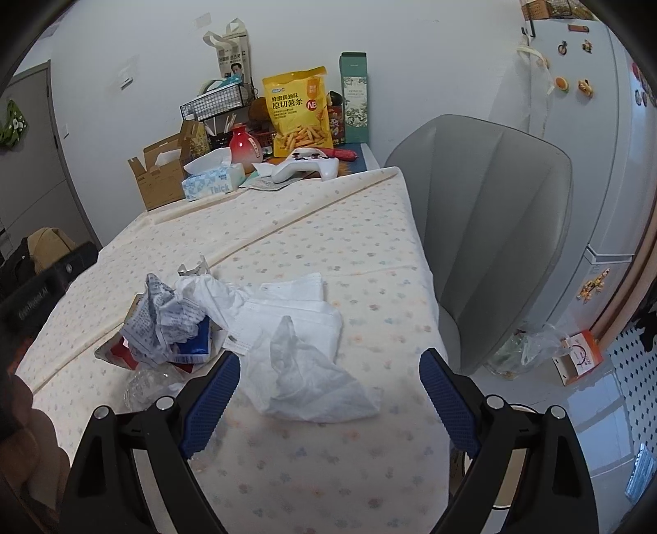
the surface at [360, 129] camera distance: 0.777 m
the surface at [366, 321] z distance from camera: 0.232 m
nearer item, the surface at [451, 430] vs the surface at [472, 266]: The surface at [451, 430]
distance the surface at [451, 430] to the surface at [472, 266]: 0.508 m
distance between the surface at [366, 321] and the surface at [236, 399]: 0.136 m
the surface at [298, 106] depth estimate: 0.617 m
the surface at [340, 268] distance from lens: 0.293 m
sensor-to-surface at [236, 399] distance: 0.183 m
